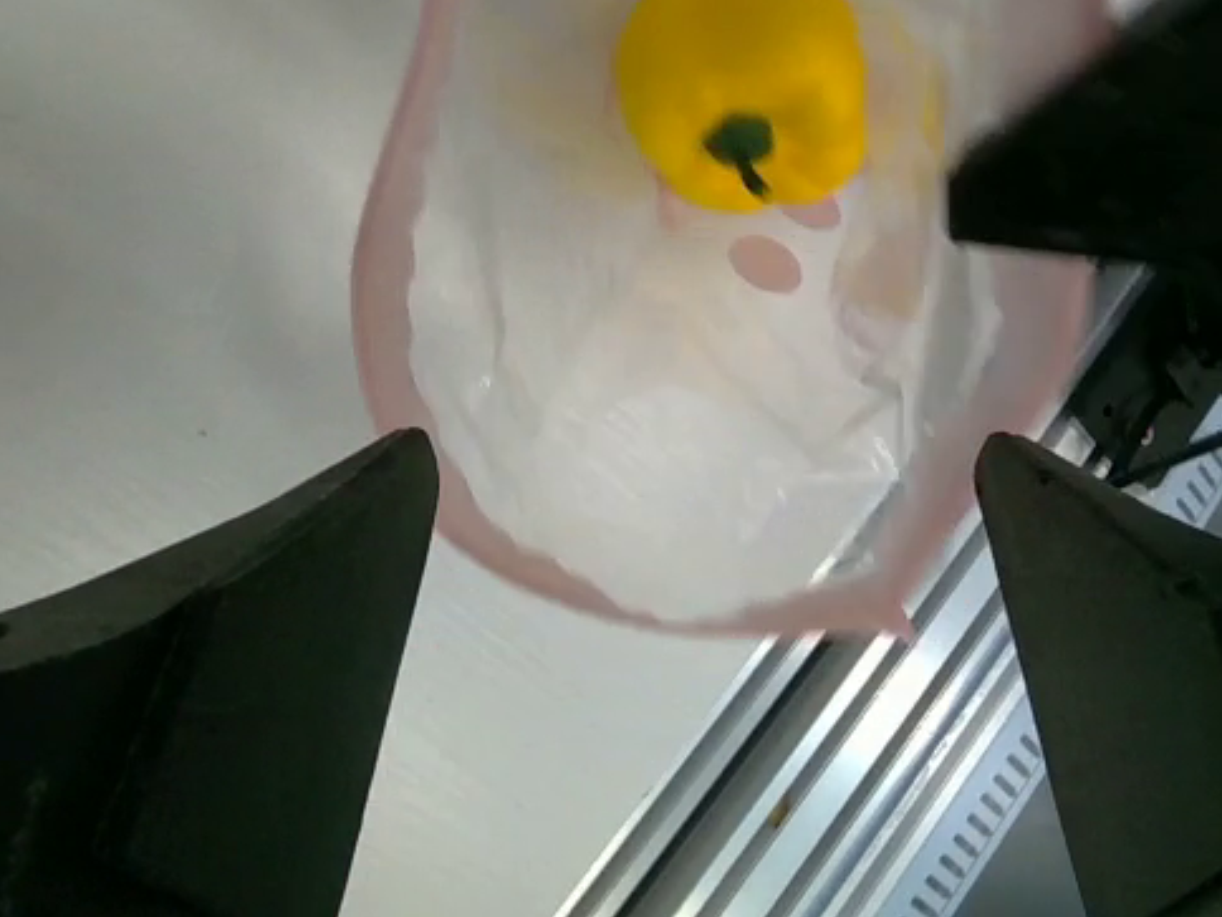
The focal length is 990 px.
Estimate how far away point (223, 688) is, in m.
0.08
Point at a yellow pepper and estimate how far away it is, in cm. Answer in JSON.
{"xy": [741, 77], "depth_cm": 29.8}
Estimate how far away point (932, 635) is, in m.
0.44
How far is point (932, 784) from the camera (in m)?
0.45
